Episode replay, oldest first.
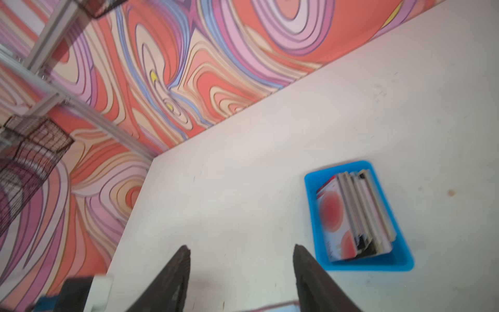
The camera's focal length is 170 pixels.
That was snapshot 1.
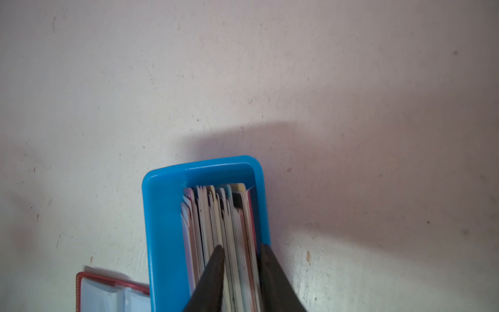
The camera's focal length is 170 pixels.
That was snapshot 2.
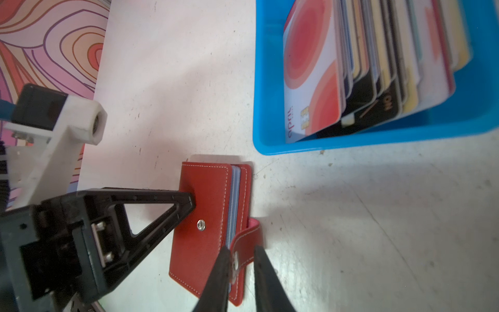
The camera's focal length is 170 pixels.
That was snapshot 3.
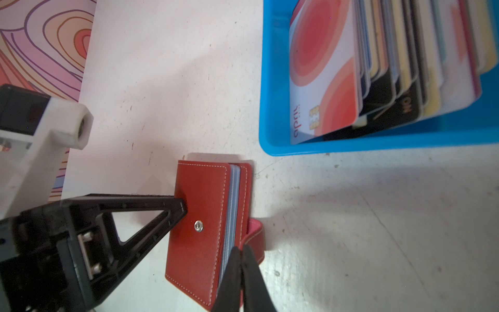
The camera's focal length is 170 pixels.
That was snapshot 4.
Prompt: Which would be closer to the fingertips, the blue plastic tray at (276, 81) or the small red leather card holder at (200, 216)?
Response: small red leather card holder

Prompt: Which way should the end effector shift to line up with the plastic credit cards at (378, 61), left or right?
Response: right

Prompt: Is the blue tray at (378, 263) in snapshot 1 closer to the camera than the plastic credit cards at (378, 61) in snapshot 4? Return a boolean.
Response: false

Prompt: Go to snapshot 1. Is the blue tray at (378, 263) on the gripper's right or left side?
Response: right

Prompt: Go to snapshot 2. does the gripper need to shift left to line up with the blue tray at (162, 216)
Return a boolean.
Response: true

